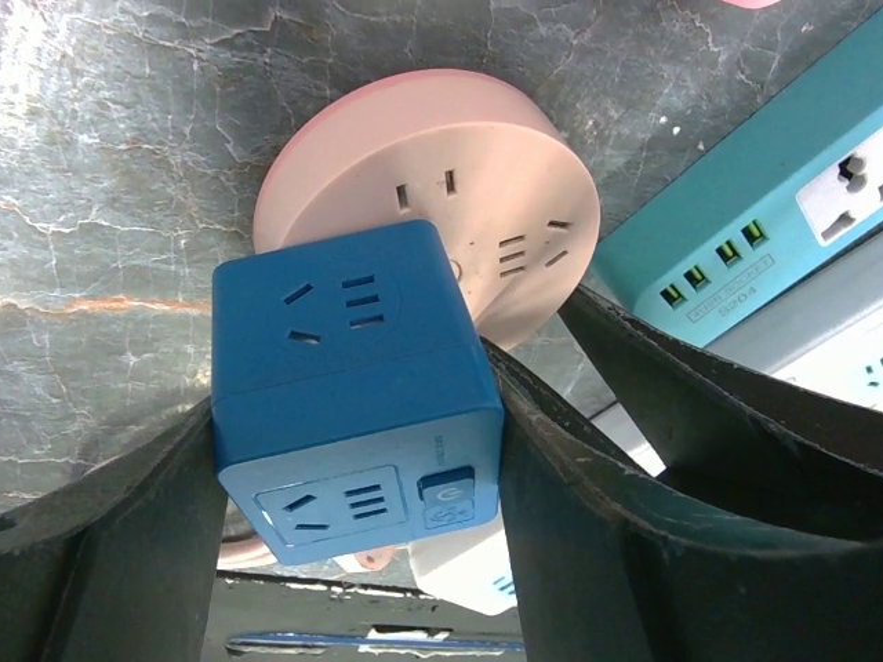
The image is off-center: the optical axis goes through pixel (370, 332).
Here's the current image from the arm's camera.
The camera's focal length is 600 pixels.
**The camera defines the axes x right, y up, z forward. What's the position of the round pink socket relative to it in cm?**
2.4, 3.9, 15.1

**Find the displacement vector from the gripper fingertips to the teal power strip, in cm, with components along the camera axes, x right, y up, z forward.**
13.9, 5.9, 4.0

